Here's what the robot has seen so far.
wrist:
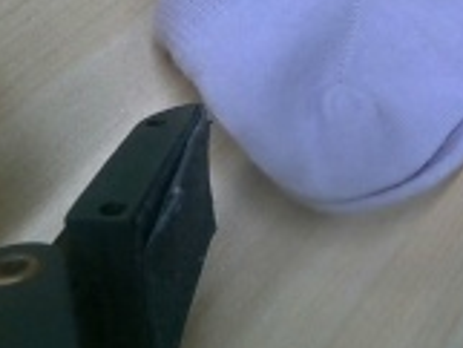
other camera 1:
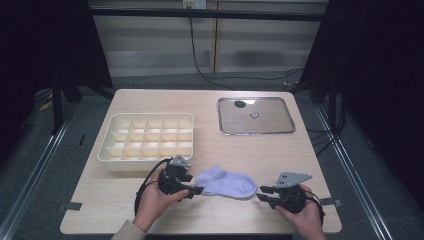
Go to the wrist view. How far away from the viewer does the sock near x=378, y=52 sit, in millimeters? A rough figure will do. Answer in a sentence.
The distance from the camera to the sock near x=378, y=52 comes out to 145mm.
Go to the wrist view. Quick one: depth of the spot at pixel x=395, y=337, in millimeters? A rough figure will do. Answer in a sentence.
The range from the camera to the spot at pixel x=395, y=337 is 134mm.
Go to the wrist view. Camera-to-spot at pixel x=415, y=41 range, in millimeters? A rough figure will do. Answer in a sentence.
The spot at pixel x=415, y=41 has a depth from the camera of 148mm.
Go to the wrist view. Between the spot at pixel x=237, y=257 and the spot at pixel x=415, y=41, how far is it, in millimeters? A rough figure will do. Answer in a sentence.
The 3D distance between the spot at pixel x=415, y=41 and the spot at pixel x=237, y=257 comes to 68mm.
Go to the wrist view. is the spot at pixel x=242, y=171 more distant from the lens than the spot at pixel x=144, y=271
yep
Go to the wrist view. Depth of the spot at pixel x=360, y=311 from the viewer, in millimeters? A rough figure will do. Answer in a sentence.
The camera is separated from the spot at pixel x=360, y=311 by 135mm.
